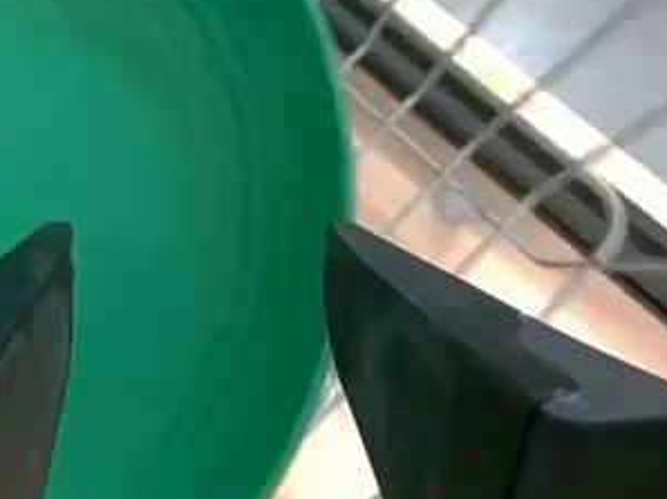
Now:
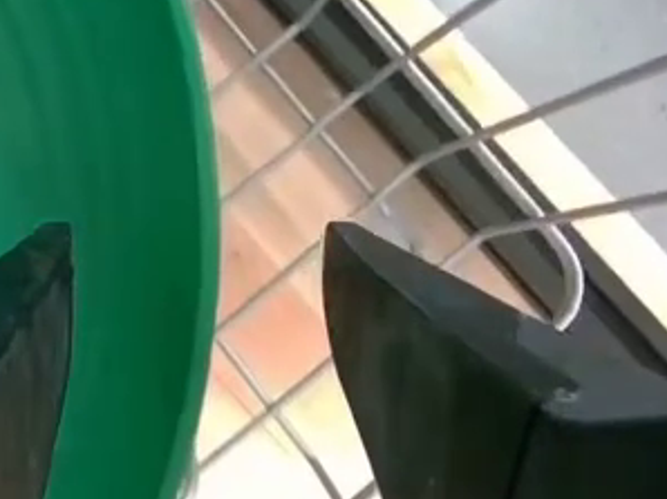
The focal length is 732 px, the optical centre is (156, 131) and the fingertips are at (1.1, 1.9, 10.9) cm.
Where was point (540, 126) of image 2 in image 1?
[547, 95]
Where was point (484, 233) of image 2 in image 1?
[531, 194]
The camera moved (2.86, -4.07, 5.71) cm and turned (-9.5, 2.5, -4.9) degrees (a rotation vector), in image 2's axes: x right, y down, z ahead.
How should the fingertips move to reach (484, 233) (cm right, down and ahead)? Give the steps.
In image 1: (531, 194)
Lens distortion: small
Corrected for the turn = (531, 194) rotated by (9.5, -2.5, 4.9) degrees = (489, 102)
Disparity in y = 102 - 233 = -131 px
Pixels from centre = 102 - 131 = -29 px
Depth = (focal length · move down - pixels from centre · move ahead) / disparity = (732 · (-4.07) - (-29) · 5.71) / (-131) = (-2979.24 - (-165.59)) / (-131) = -2813.65 / (-131) = 21.5 cm
Right of the camera = (x - centre x) · depth / focal length = (484 - 156) · 21.5 / 732 = 9.6 cm
Down from the camera = (y - centre y) · depth / focal length = (233 - 131) · 21.5 / 732 = 3.0 cm
From the fingertips = (right, down, depth) - fingertips = (9.6, 3.0, 21.5) - (1.1, 1.9, 10.9) = (8.5, 1.1, 10.6) cm
Would the fingertips close on that exact spot? no
